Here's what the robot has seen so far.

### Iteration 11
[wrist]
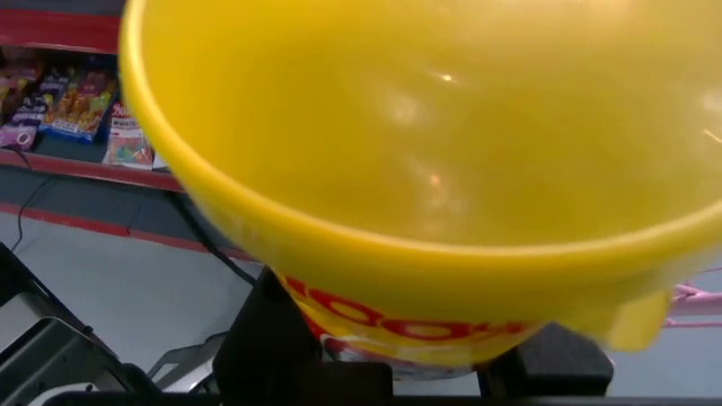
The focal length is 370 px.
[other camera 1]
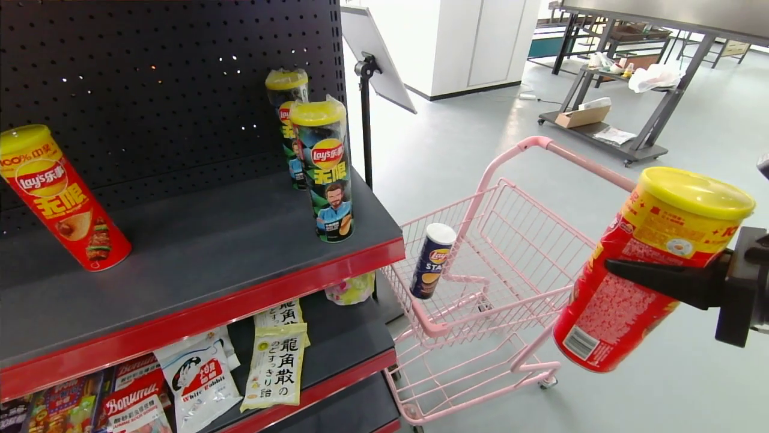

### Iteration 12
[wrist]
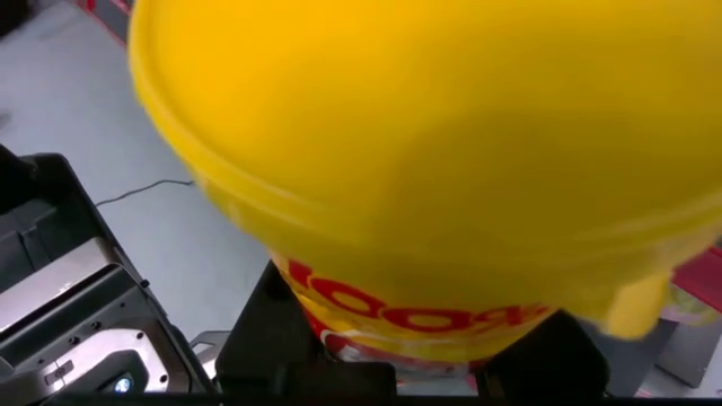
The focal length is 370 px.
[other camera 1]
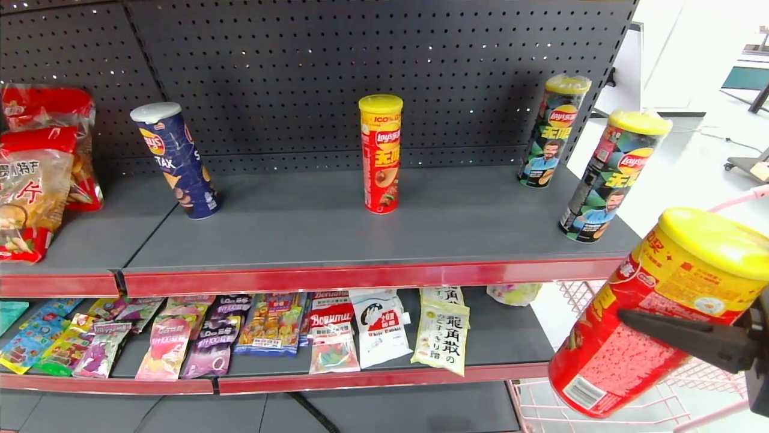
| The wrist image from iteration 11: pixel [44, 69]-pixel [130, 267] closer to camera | pixel [44, 69] |
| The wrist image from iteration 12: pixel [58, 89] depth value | 1813 mm |
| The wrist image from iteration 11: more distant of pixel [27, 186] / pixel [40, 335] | pixel [27, 186] |
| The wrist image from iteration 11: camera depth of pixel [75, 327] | 411 mm |
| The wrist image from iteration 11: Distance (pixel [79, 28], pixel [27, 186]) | 1274 mm |
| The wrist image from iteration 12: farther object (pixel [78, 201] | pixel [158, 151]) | pixel [158, 151] |
